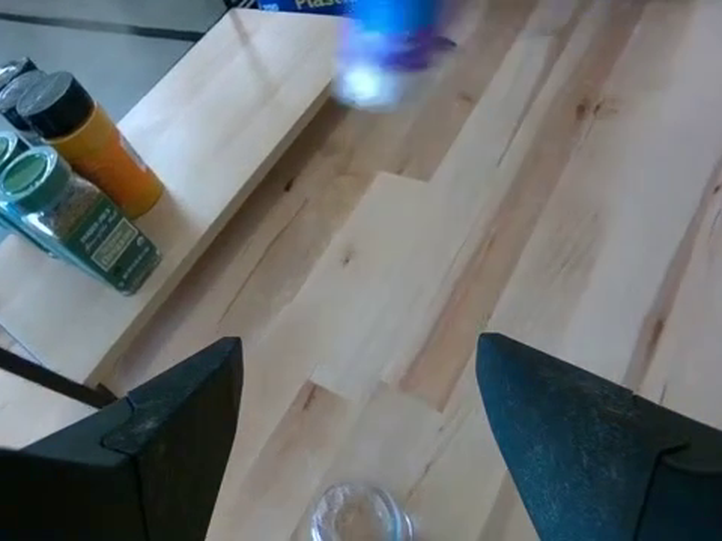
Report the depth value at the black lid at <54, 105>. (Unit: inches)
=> It's about 12.5 in away.
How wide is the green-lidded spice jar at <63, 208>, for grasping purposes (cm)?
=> roughly 4.1 cm
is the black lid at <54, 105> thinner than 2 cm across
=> no
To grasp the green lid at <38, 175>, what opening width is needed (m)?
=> Something like 0.037 m.
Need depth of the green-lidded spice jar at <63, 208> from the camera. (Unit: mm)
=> It's about 290 mm away.
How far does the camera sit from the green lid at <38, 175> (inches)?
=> It's 10.9 in away.
